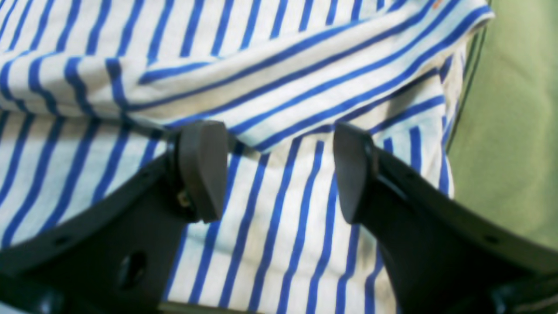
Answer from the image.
Prompt: Depth check: is the fabric at [279, 87] in front of the table cloth at [510, 131] from the camera's point of view? Reply YES or NO.
Response: YES.

Prompt: How far does the spot at [538, 130] lie from the point of view of this shot? Report lengths in inches.
Response: 7.9

Prompt: If I'm looking through this camera, how far away is the spot at [128, 86]? Report lengths in inches.
Response: 5.0

Prompt: What's the z-distance of the spot at [304, 85] from the camera? Report lengths in inches.
Response: 5.9

Prompt: For this image, determine the depth of the spot at [276, 78]. Report lengths in inches.
Response: 5.7

Prompt: Guess how far the spot at [400, 37] is from the lens. Report lengths in inches.
Response: 6.0

Prompt: Give the depth of the spot at [179, 284] relative to the camera. Report lengths in inches.
Response: 5.7

